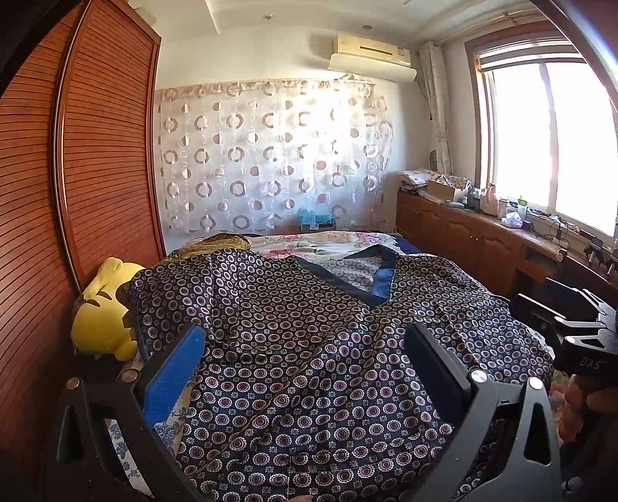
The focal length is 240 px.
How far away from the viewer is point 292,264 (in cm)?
51.8

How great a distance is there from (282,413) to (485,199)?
6.388ft

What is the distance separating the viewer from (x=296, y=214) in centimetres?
216.9

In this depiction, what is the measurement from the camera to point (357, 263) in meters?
0.537

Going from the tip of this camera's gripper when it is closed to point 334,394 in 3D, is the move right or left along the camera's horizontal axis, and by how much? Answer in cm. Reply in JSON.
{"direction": "right", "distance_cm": 3.2}

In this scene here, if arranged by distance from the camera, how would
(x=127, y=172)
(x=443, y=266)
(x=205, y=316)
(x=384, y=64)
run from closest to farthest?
(x=205, y=316), (x=443, y=266), (x=127, y=172), (x=384, y=64)

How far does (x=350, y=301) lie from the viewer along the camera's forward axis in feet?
1.282

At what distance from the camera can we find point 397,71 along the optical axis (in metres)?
1.611

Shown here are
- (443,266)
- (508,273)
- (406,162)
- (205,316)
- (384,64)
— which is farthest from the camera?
(406,162)

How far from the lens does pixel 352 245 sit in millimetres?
1416

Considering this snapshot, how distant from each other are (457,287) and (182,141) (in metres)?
2.240

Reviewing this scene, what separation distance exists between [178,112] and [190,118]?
15.0 cm

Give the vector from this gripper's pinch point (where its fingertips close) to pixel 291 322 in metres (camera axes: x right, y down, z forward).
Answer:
(-0.019, 0.058, 0.212)

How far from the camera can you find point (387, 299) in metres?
0.393

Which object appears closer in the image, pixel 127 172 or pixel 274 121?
pixel 127 172

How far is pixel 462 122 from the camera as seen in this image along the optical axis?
1.582 m

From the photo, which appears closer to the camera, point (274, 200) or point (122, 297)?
point (122, 297)

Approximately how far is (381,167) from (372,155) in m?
0.146

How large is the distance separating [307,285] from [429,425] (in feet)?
1.044

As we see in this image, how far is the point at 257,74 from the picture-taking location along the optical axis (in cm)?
163.0

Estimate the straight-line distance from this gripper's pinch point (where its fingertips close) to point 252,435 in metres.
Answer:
0.141

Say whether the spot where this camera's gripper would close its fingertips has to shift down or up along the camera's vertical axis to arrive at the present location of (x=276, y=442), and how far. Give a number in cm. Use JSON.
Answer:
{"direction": "down", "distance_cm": 13.4}

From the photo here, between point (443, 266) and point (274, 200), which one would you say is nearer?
point (443, 266)

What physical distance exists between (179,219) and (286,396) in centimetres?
220.2

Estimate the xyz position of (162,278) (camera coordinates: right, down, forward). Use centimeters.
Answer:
(-23.0, 3.2, 33.6)

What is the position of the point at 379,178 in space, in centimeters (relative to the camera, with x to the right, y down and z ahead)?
(72.2, -77.1, 212.3)

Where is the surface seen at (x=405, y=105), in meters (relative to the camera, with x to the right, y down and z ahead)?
(1.031, -1.566, 1.892)
